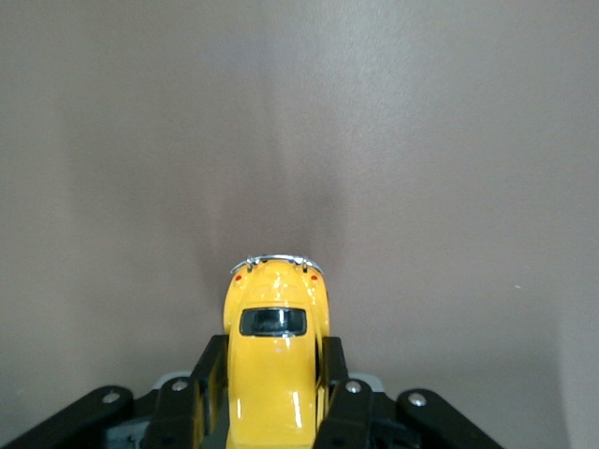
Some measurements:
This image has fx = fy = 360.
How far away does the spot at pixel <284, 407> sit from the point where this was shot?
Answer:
Approx. 13.7 cm.
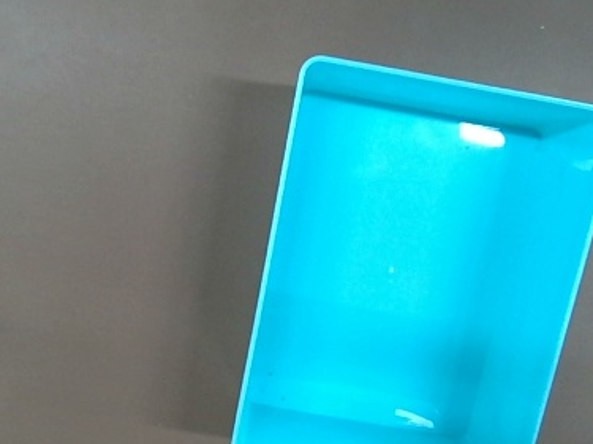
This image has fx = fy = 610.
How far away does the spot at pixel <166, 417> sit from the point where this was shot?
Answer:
Approx. 57.4 cm.
